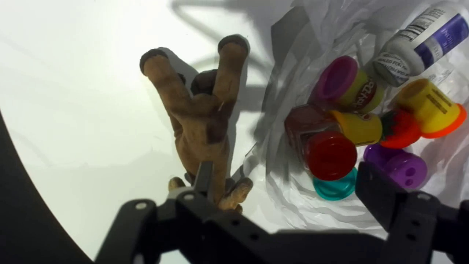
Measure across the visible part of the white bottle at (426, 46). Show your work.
Physical size ≈ 4.6 cm
Edge pixels: (409, 24), (437, 60)
Size in pixels = √((437 − 409)² + (60 − 24)²) = 46 px
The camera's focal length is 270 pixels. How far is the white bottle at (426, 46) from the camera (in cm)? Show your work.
Distance from the camera = focal length × physical size / size in pixels = 270 × 4.6 / 46 = 27.0 cm
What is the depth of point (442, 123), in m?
0.294
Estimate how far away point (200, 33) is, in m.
0.296
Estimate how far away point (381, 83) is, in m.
0.314
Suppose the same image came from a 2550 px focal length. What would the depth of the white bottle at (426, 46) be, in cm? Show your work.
Distance from the camera = focal length × physical size / size in pixels = 2550 × 4.6 / 46 = 255.0 cm
